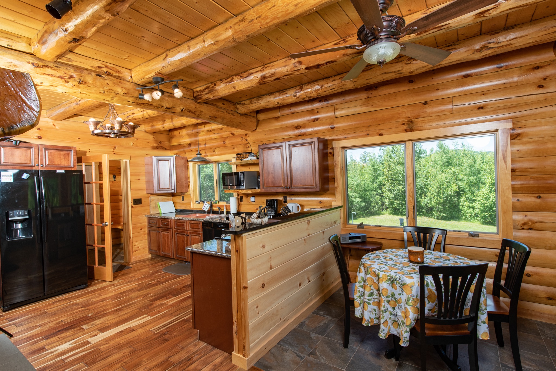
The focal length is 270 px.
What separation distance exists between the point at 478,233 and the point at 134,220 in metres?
5.69

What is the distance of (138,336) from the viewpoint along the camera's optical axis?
2.74 meters

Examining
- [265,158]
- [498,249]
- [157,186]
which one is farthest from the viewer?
[157,186]

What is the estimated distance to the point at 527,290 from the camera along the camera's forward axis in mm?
2900

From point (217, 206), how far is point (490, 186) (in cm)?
435

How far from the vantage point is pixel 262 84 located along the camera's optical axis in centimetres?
330

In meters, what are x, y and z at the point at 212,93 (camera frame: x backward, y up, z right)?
(-3.68, 1.23, -0.88)

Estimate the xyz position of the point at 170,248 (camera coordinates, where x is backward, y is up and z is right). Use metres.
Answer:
(-5.22, -1.20, -2.04)

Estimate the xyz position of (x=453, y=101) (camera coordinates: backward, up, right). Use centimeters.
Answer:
(-319, 98, 204)

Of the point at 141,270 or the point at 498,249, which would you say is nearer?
the point at 498,249

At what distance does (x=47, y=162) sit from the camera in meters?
3.91

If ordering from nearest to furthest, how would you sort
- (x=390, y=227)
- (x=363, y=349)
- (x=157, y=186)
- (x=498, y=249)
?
(x=363, y=349) < (x=498, y=249) < (x=390, y=227) < (x=157, y=186)

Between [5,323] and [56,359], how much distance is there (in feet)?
4.27

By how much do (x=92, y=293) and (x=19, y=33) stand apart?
325cm

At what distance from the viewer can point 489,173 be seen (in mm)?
3074

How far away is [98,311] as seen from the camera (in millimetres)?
3316

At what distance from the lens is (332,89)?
12.0ft

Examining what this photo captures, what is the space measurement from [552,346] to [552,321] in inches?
22.1

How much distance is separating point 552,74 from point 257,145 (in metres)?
3.80

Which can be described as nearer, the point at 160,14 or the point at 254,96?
the point at 160,14

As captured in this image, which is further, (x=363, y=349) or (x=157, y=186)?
(x=157, y=186)

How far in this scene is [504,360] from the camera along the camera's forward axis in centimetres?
222

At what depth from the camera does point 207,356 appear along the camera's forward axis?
2428mm
